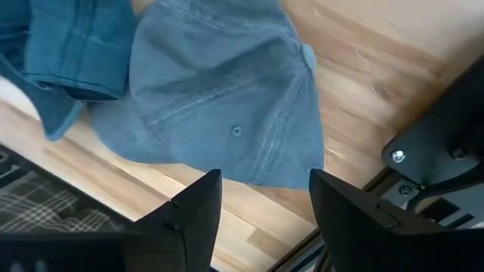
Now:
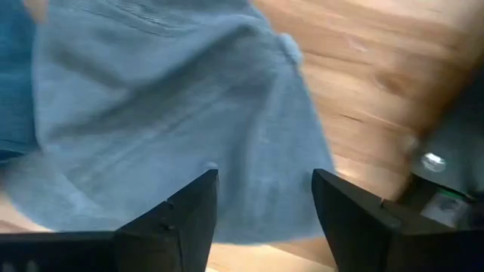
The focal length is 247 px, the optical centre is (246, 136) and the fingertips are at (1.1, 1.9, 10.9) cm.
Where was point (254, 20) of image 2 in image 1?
[285, 32]
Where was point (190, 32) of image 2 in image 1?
[241, 36]
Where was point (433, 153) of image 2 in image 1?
[401, 150]
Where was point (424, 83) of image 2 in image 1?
[408, 96]
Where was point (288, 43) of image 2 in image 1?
[307, 53]
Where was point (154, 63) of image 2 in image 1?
[213, 56]
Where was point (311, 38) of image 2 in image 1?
[329, 48]
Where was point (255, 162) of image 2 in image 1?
[268, 132]
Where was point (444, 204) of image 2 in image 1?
[403, 190]
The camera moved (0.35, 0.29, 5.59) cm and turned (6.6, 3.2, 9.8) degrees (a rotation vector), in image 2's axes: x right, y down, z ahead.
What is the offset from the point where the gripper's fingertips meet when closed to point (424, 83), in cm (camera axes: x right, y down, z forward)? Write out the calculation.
In image 1: (408, 96)
Lens distortion: small
Without the rotation = (408, 96) rotated by (-6.6, -3.2, -9.8) degrees = (380, 101)
Disparity in x = 380 - 424 = -44 px
Pixels from centre = 380 - 246 = 134 px
Depth = (focal length · move right - pixels from centre · move ahead) / disparity = (247 · 0.35 - 134 · 5.59) / (-44) = (86.45 - 749.06) / (-44) = -662.61 / (-44) = 15.1 cm
Right of the camera ≈ 11.1 cm
Down from the camera ≈ -3.3 cm
From the fingertips = (right, down, depth) - fingertips = (11.1, -3.3, 15.1) - (1.1, 1.9, 10.9) = (10.0, -5.2, 4.2) cm
Between the fingers? no
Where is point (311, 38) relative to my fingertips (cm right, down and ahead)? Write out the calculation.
In image 1: (329, 48)
Lens distortion: small
Without the rotation = (329, 48) rotated by (-6.6, -3.2, -9.8) degrees = (298, 69)
Disparity in y = 69 - 38 = 31 px
Pixels from centre = 69 - 136 = -67 px
Depth = (focal length · move down - pixels from centre · move ahead) / disparity = (247 · 0.29 - (-67) · 5.59) / 31 = (71.63 - (-374.53)) / 31 = 446.16 / 31 = 14.4 cm
Right of the camera = (x - centre x) · depth / focal length = (311 - 246) · 14.4 / 247 = 3.8 cm
Down from the camera = (y - centre y) · depth / focal length = (38 - 136) · 14.4 / 247 = -5.7 cm
From the fingertips = (right, down, depth) - fingertips = (3.8, -5.7, 14.4) - (1.1, 1.9, 10.9) = (2.7, -7.6, 3.5) cm
Between the fingers? no
